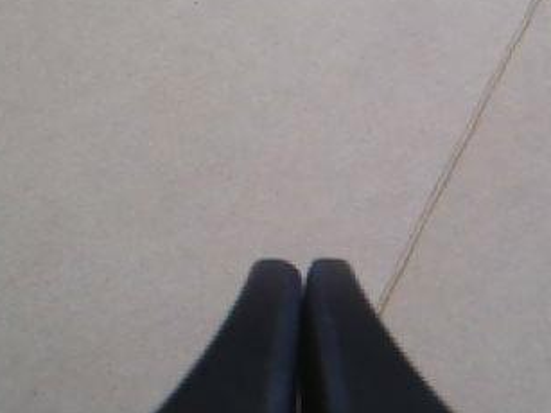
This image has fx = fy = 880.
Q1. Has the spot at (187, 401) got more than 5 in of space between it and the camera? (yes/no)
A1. No.

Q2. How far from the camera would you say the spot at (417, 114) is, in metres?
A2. 0.282 m.

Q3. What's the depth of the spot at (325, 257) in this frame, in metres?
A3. 0.265 m.

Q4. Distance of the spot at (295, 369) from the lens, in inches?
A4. 3.8 in.

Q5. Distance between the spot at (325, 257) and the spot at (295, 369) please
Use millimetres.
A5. 168 mm.

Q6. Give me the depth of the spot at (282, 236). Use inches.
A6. 10.5 in.

